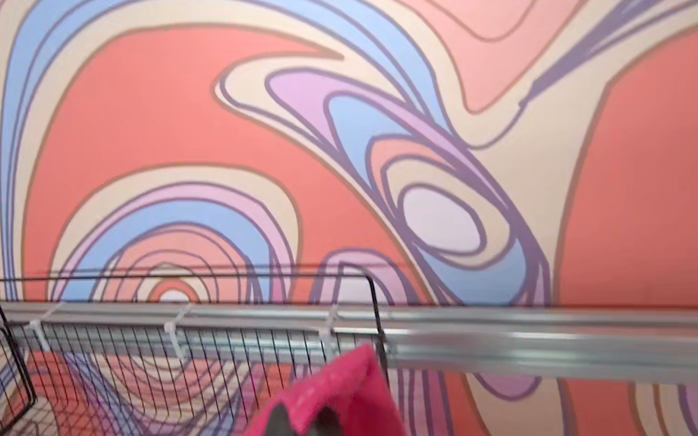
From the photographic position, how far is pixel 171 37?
1.175ft

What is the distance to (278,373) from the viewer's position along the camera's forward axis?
1.454 ft

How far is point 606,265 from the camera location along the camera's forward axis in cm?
34.6

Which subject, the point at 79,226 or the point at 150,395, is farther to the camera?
the point at 150,395

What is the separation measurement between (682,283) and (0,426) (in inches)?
28.17

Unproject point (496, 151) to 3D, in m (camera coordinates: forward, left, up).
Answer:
(0.336, -0.100, 0.045)

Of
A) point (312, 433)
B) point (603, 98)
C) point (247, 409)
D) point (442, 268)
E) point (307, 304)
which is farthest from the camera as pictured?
point (247, 409)

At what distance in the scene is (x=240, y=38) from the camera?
348 millimetres

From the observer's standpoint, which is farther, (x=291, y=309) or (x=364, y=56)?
(x=291, y=309)

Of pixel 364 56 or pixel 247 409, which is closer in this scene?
pixel 364 56

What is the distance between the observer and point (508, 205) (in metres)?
0.348

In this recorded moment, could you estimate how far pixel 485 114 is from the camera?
0.329m

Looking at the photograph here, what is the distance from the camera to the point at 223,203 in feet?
1.312

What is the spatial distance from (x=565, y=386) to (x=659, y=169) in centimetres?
16.2

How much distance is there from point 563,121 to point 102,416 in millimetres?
529

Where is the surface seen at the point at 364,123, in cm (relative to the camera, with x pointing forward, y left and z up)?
(35.0, -1.0, 6.7)

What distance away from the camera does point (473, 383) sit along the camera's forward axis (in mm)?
398

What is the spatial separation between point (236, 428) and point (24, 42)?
0.398 meters

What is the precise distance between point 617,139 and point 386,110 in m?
0.148

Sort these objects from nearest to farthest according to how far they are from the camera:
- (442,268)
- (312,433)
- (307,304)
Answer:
(312,433)
(442,268)
(307,304)

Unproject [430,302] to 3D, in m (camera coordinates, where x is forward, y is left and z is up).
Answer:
(0.387, -0.061, -0.060)

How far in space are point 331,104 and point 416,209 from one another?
0.098 m

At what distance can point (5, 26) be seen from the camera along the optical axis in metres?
0.383
